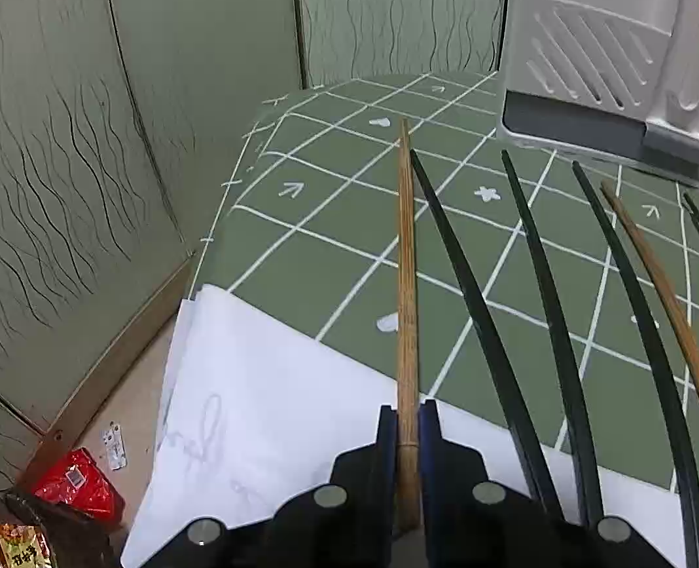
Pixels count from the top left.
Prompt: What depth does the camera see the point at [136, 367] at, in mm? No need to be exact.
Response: Approximately 721 mm.

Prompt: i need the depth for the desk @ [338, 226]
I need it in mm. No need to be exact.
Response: Somewhere near 199 mm.

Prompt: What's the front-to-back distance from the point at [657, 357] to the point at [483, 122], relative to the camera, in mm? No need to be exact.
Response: By about 152 mm.

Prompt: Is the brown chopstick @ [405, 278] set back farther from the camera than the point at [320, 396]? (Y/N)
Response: Y

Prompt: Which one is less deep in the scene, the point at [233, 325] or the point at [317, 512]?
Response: the point at [317, 512]

